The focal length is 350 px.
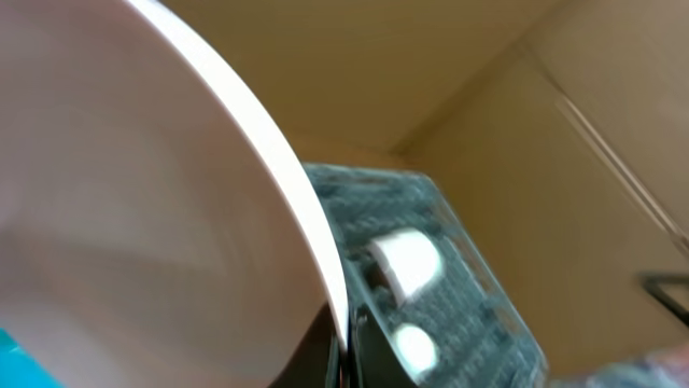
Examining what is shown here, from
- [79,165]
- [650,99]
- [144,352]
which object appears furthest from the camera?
[650,99]

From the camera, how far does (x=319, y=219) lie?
0.253 ft

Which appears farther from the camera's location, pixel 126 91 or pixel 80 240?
pixel 80 240

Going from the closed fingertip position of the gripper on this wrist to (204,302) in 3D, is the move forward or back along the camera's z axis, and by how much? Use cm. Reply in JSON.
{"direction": "forward", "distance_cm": 2.3}

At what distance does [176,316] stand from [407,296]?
1.517ft

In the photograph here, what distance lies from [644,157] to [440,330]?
605 millimetres

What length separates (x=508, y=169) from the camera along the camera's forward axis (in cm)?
94.9

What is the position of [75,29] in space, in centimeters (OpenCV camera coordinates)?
(-6.9, -4.2, 8.8)

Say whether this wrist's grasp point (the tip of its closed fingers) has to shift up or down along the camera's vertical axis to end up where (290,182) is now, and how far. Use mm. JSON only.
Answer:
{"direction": "up", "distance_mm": 36}

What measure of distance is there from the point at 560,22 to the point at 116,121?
107.4cm

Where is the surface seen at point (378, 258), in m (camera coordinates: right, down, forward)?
(0.051, 0.098, 0.545)

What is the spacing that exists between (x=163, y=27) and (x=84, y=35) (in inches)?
1.56

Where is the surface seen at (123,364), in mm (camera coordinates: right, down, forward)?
(-93, 71, 145)

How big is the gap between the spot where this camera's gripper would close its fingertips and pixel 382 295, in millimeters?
428

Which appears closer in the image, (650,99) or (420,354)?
(420,354)

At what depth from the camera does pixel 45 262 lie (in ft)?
0.451

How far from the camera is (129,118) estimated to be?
9.8 centimetres

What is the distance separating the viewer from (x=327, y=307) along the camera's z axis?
8.4cm

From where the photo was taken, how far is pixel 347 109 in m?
0.827

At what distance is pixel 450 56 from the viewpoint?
85.0cm

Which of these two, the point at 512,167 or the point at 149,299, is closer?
the point at 149,299

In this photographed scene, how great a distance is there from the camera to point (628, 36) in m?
0.798

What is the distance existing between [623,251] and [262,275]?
96.4 cm

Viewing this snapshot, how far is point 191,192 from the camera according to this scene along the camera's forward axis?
0.102 meters

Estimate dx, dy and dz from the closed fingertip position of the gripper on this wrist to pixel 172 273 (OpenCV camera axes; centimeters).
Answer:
(-5.8, -0.7, 2.3)

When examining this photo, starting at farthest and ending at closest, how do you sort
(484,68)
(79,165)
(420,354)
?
(484,68) → (420,354) → (79,165)

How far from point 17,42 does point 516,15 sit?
978 millimetres
